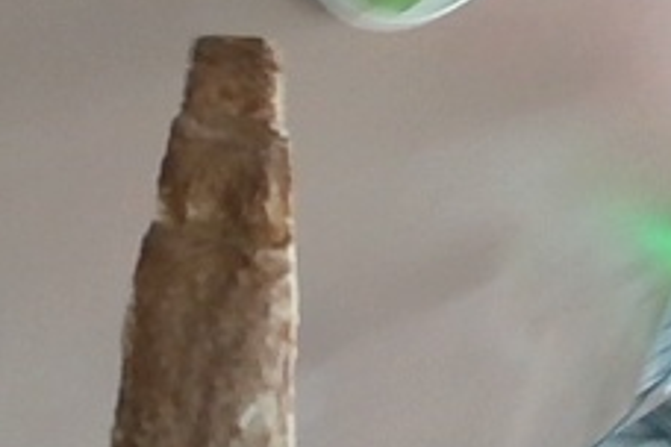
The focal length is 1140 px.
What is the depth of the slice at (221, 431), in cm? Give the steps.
Real size ≈ 2.0 cm
Opposite edges: (111, 426), (297, 435)
Size in the image = sqrt((297 - 111)^2 + (435 - 426)^2) = 186 px
Depth = focal length * real size / size in the image = 1140 * 2.0 / 186 = 12.3 cm
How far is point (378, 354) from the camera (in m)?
0.841
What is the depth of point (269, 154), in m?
0.142
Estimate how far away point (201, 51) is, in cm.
15.4
